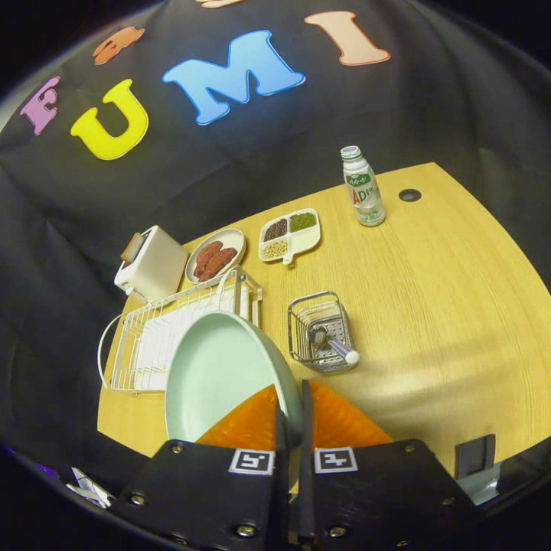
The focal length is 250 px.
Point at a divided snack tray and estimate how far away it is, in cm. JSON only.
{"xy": [301, 239], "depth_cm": 54.4}
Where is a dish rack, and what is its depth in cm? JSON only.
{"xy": [154, 326], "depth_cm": 58.7}
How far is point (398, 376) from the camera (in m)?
0.314
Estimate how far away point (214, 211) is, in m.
0.808
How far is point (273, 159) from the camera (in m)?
0.677
